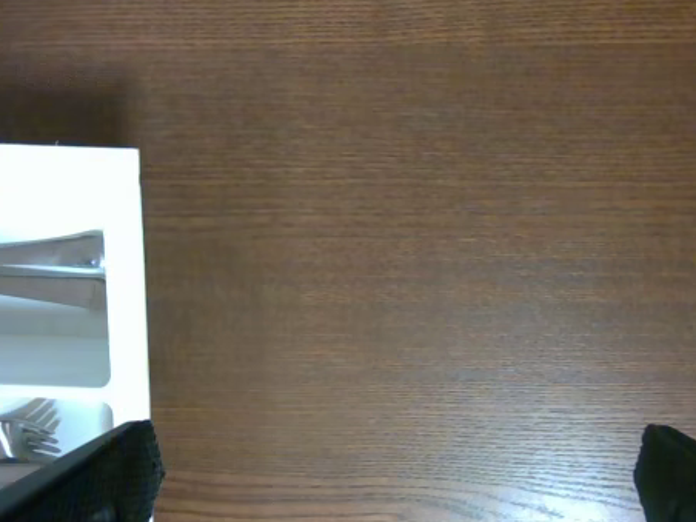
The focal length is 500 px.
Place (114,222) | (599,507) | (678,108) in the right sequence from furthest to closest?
1. (599,507)
2. (678,108)
3. (114,222)

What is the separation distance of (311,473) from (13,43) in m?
0.29

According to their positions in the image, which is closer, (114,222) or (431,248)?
(114,222)

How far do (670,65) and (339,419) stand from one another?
0.27m

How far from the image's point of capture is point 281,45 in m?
0.28

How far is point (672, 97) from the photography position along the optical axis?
26.0 cm

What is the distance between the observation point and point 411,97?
10.71 inches

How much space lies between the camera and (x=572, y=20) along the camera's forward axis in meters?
0.26

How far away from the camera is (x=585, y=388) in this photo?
11.04 inches

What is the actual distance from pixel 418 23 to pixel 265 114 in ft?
0.32

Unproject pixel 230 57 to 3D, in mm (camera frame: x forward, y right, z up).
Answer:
(278, -63, 110)

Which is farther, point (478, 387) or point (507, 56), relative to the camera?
point (478, 387)

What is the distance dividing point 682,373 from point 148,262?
1.038ft

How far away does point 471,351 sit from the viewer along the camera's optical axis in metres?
0.28

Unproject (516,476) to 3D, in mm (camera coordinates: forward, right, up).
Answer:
(289, 101, -129)

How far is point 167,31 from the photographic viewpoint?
0.28 m

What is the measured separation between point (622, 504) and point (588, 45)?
26.9 cm

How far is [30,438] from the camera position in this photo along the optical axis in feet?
1.01

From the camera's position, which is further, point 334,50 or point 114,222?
point 334,50

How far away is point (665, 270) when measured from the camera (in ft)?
0.89

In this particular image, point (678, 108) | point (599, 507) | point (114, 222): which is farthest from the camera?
point (599, 507)

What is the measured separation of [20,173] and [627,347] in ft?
1.07

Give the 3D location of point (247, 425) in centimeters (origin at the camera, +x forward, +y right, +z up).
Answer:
(29.9, -5.9, -9.7)
